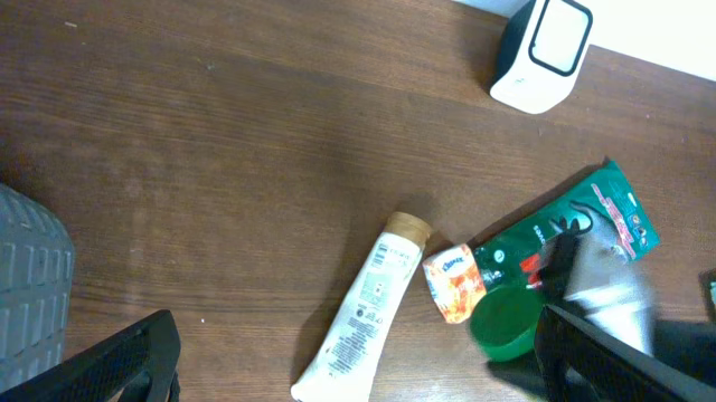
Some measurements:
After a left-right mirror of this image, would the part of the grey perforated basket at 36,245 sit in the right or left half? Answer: right
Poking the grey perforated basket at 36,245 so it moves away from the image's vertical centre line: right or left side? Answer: right
